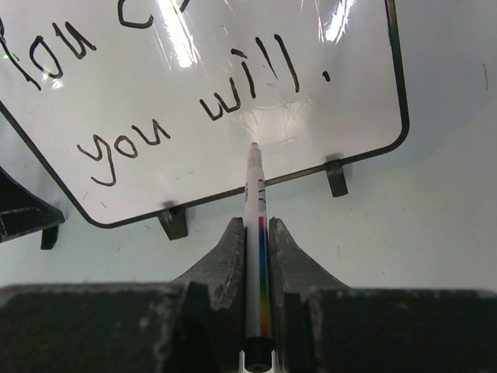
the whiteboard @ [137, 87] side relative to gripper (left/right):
left
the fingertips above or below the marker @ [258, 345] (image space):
above
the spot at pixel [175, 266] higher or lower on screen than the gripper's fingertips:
lower
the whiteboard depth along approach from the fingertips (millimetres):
132
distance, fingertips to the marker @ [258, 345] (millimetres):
67
